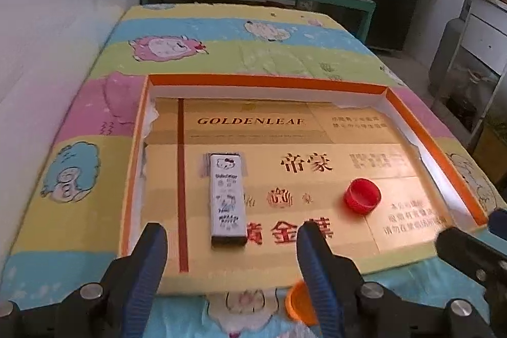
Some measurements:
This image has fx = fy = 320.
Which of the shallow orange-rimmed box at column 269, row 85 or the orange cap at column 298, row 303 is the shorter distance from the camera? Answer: The orange cap.
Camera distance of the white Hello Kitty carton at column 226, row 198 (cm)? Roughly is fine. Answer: 23 cm.
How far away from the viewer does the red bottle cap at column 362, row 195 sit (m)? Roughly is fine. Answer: 0.26 m.
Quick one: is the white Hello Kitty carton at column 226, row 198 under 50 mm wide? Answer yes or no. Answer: Yes.
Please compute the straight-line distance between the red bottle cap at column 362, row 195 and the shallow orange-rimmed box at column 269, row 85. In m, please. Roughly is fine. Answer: 0.16 m.
